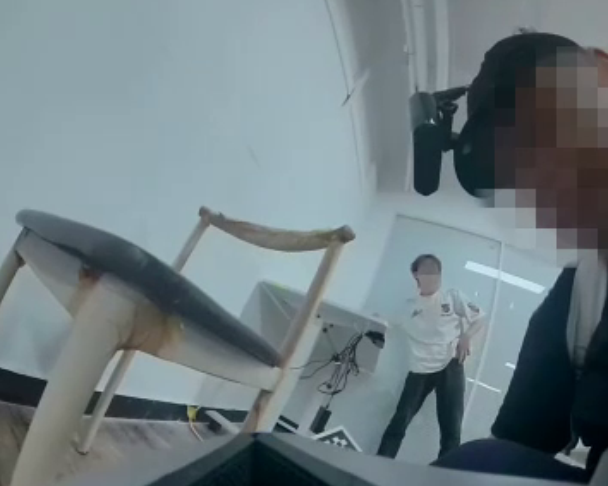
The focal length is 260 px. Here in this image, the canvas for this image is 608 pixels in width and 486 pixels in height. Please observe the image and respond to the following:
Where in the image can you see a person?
(430, 330)

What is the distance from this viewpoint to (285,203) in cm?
128.3

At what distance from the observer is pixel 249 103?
3.121 ft

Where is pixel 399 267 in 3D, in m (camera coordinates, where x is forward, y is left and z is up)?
(2.410, -0.877, -0.196)

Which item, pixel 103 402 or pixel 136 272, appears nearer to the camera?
pixel 136 272

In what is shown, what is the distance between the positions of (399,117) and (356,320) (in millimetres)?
2188

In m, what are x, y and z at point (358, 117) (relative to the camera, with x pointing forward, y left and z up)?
(1.983, -0.417, 0.939)

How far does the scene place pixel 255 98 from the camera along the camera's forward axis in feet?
3.193

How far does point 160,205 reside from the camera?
0.674 metres

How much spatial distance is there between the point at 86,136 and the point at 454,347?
2.470m

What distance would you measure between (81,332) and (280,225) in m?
1.171

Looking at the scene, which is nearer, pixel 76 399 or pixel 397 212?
pixel 76 399

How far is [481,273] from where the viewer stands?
2258 millimetres

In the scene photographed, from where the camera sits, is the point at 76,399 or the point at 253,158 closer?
the point at 76,399

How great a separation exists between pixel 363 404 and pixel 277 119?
2.034 metres

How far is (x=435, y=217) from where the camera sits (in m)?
2.630

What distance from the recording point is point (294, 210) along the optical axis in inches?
53.80

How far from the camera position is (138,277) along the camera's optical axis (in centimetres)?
12.8

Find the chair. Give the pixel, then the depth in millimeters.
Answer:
(139, 285), 129 millimeters
